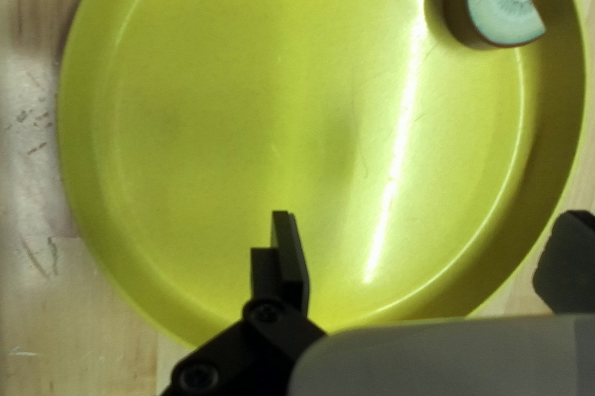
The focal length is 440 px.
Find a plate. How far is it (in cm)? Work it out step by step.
Pixel: (195, 125)
Edge pixels: (61, 173), (568, 173)
Size in pixels = 568 - 61 = 507 px
Physical size ≈ 25.0 cm
Distance = focal length * physical size / size in pixels = 440 * 25.0 / 507 = 21.7 cm
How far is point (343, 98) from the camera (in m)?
0.22
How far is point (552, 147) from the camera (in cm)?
22.9
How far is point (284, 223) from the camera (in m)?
0.13
